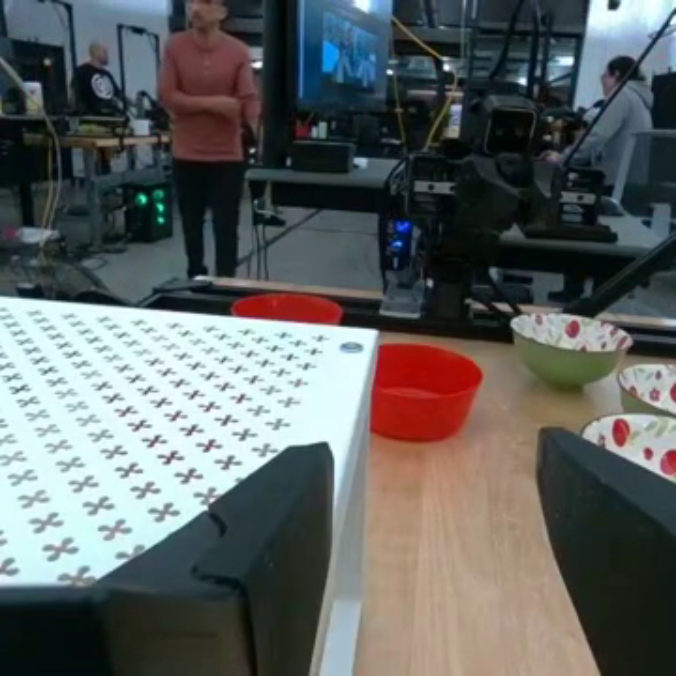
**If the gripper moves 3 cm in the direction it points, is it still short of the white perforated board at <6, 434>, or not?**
Yes.

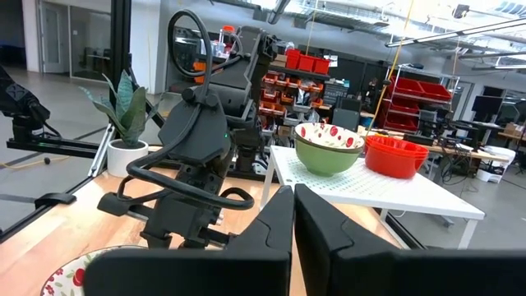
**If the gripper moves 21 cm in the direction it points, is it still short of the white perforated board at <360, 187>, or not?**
Yes.

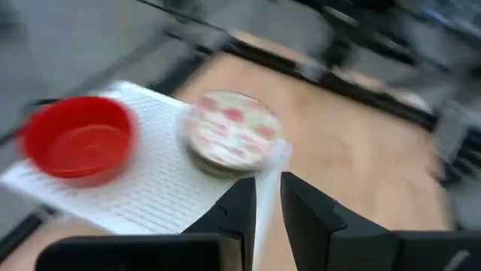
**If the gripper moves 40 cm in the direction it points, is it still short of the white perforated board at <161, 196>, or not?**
No.

